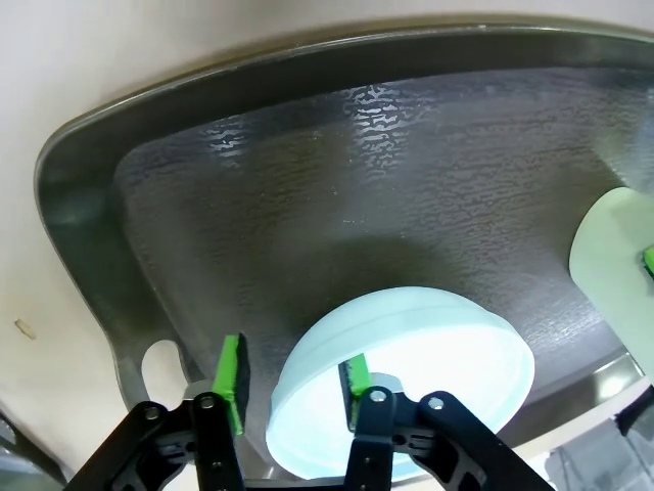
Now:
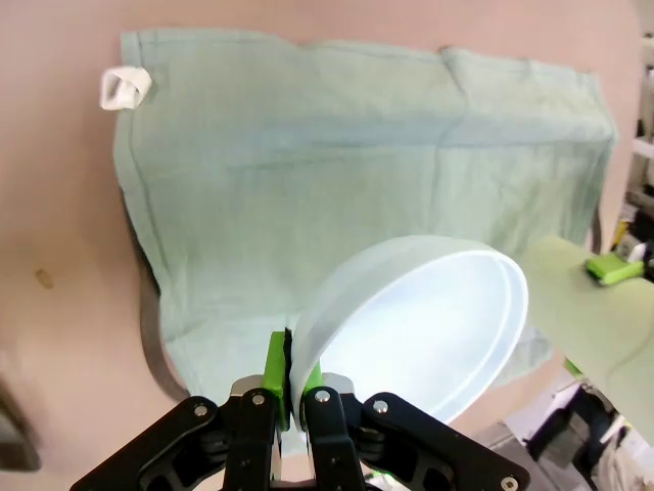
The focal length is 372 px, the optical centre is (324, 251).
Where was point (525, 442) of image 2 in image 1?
[615, 416]
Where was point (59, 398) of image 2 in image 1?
[82, 442]
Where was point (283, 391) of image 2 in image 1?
on the gripper
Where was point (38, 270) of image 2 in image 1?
[17, 321]
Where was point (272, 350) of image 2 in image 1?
on the gripper
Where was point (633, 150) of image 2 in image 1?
out of view
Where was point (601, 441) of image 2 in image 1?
out of view
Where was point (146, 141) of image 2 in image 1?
[57, 157]
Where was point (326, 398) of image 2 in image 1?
on the gripper
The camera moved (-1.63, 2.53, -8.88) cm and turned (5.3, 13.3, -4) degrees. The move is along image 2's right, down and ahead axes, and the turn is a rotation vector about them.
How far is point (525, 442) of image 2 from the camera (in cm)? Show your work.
In image 1: (615, 416)
Lens distortion: too large to triangulate
Depth by eye ≈ 181.0 cm
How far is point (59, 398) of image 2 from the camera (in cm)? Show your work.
In image 1: (82, 442)
Lens distortion: too large to triangulate
Depth by eye ≈ 24.2 cm
